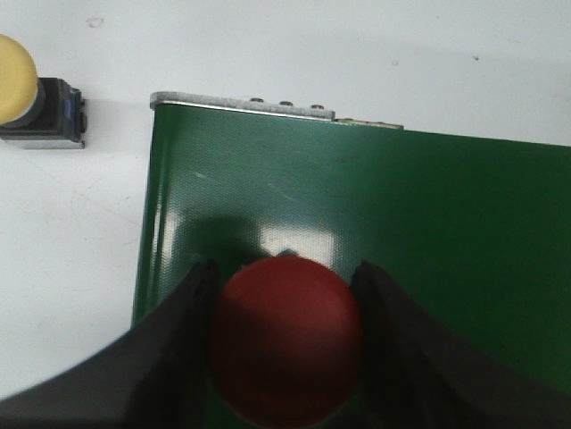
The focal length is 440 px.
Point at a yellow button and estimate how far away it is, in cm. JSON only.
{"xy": [19, 75], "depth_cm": 17.9}
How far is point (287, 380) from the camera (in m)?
0.10
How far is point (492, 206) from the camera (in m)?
0.20
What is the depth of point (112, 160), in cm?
25.4
